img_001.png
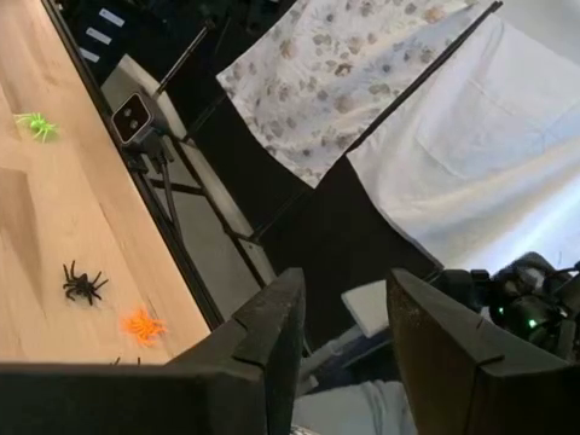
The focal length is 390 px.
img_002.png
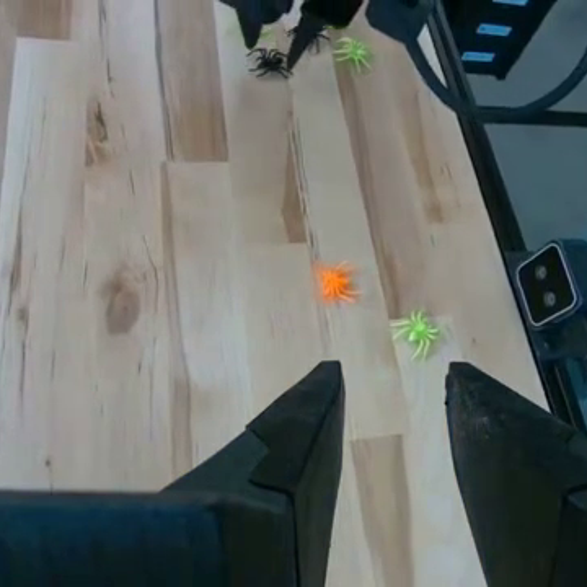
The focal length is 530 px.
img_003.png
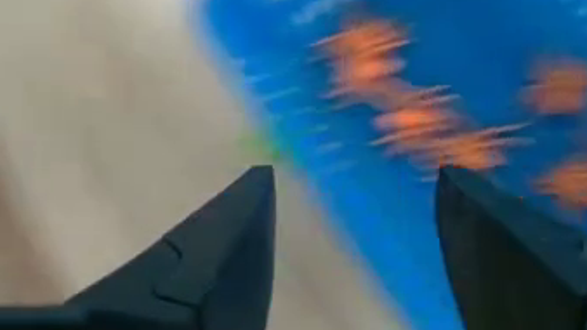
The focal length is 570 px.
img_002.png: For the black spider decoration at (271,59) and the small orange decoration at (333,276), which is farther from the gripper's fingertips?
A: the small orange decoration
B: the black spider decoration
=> B
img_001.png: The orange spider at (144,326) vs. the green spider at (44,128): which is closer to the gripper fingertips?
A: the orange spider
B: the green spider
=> A
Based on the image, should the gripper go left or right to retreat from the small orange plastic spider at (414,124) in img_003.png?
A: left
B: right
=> A
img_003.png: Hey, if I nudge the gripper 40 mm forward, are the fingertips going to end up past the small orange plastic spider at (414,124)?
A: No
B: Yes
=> A
